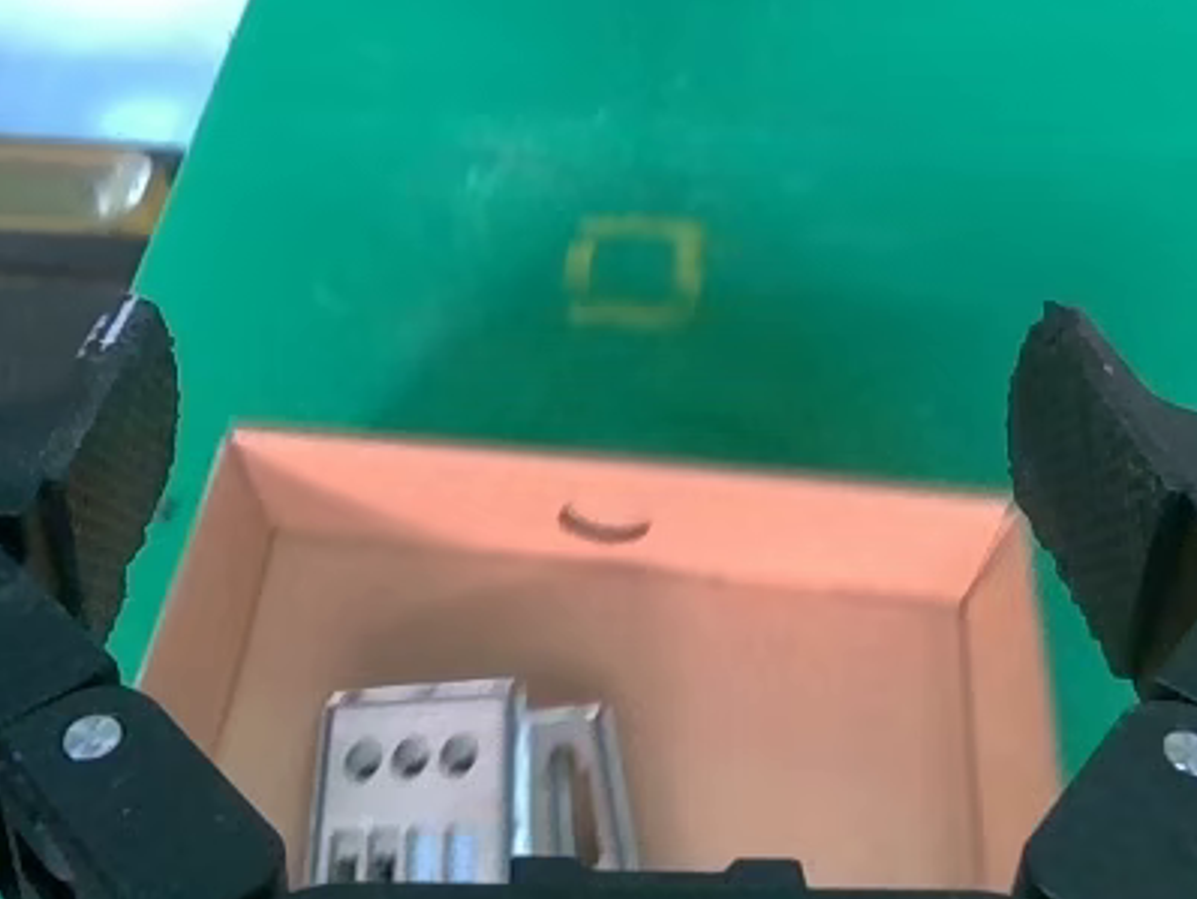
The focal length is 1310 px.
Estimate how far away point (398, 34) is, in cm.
44.6
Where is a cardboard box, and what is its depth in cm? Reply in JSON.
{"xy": [786, 611], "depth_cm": 31.2}
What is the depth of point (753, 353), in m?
0.357
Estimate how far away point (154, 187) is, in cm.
53.1
